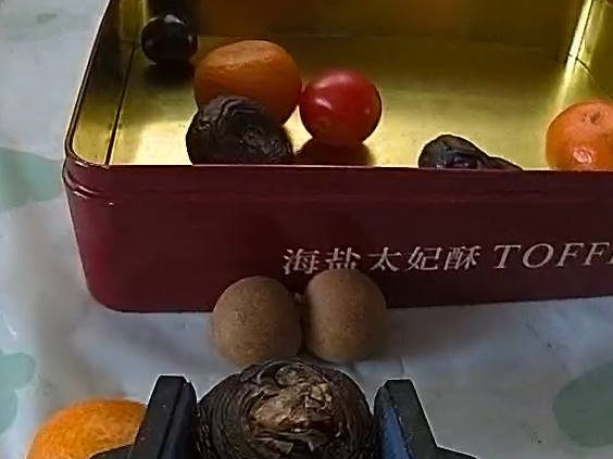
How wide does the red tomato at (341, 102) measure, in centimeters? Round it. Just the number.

3

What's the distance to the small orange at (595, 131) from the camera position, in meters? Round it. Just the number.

0.22

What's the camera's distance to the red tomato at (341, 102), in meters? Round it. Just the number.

0.24

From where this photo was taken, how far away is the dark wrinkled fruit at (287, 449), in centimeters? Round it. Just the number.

10

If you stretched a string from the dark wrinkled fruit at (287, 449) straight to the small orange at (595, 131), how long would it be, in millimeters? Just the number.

178

